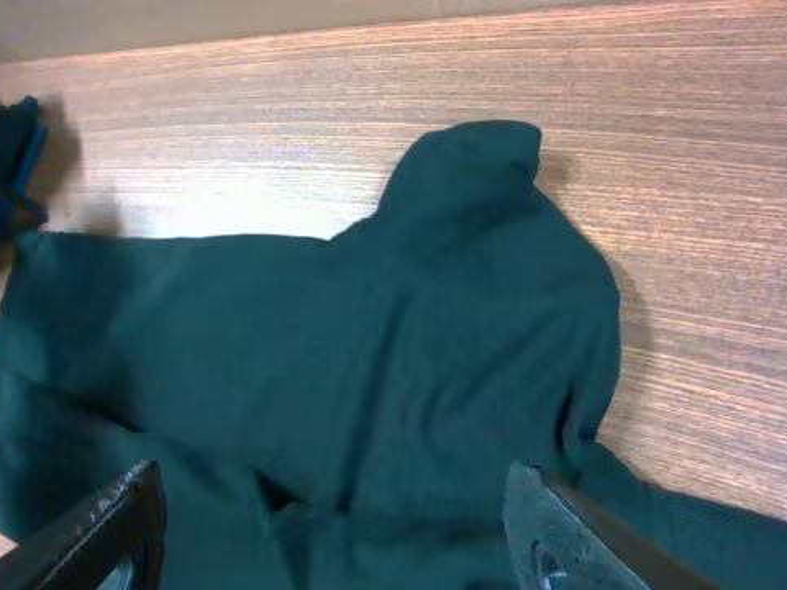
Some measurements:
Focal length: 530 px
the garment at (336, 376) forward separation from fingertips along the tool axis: 0.217 meters
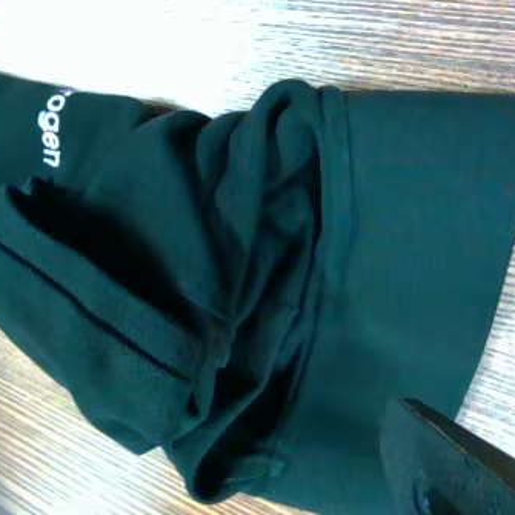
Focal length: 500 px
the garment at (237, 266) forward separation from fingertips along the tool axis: 0.082 meters
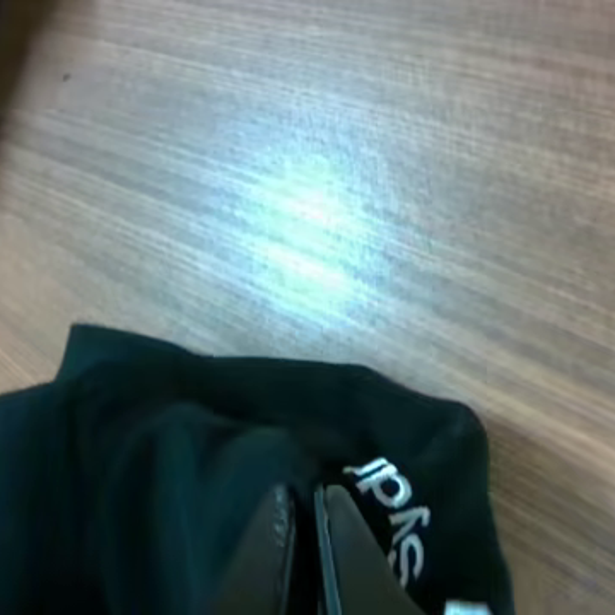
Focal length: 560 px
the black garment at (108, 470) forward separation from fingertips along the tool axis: 0.087 meters
